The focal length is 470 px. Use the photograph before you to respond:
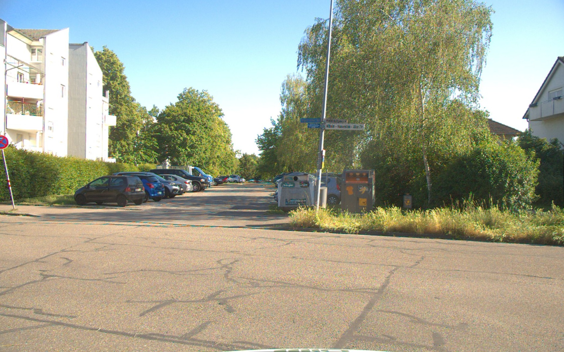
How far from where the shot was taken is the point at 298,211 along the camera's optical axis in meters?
15.8

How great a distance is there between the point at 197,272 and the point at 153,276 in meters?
0.73

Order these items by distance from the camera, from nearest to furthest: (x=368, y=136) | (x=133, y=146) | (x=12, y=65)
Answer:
(x=368, y=136)
(x=12, y=65)
(x=133, y=146)

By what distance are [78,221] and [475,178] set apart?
49.5 ft

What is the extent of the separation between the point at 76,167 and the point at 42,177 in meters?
5.59

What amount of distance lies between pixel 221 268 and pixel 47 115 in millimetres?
43811

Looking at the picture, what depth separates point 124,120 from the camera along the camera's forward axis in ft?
245

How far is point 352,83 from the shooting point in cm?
2492

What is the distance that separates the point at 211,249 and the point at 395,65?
11.4 m

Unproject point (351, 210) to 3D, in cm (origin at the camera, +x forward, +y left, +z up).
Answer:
(1838, -251, -136)

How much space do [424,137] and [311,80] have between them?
11.2m

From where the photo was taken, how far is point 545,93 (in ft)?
131

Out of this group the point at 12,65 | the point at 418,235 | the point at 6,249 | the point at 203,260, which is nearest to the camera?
the point at 203,260

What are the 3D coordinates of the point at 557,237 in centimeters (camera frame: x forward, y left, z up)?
(1244, -712, -161)

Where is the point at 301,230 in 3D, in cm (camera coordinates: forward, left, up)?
(1534, -49, -177)

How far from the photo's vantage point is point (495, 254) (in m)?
10.3

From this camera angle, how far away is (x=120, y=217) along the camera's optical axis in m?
19.0

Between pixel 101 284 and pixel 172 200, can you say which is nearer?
pixel 101 284

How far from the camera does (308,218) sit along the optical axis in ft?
51.3

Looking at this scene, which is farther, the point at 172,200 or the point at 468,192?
the point at 172,200

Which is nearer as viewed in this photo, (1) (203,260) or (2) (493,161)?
(1) (203,260)

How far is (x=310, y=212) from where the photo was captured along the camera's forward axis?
51.2ft

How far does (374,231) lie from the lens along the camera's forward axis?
14.5 m
